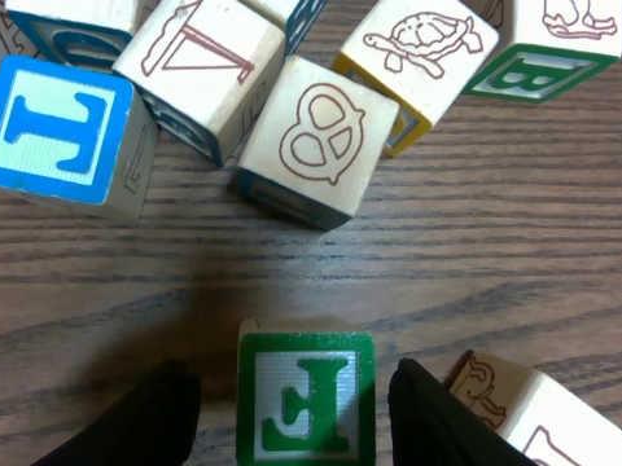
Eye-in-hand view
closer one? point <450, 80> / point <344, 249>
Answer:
point <450, 80>
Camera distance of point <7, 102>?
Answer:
around 87 mm
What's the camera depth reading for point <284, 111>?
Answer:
around 96 mm
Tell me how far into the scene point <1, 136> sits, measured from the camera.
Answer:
around 86 mm
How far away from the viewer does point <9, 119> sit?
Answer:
around 87 mm
